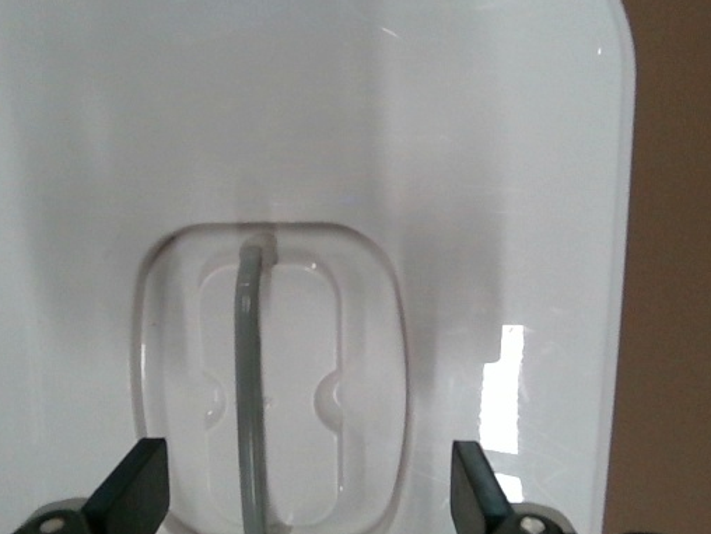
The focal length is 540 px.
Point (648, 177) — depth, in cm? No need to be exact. 18 centimeters
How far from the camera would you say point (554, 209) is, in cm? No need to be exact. 17 centimeters
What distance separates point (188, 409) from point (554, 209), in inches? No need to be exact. 6 inches
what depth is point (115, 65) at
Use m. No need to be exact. 0.17 meters
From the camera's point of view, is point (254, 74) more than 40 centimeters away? no
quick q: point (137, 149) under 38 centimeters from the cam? yes
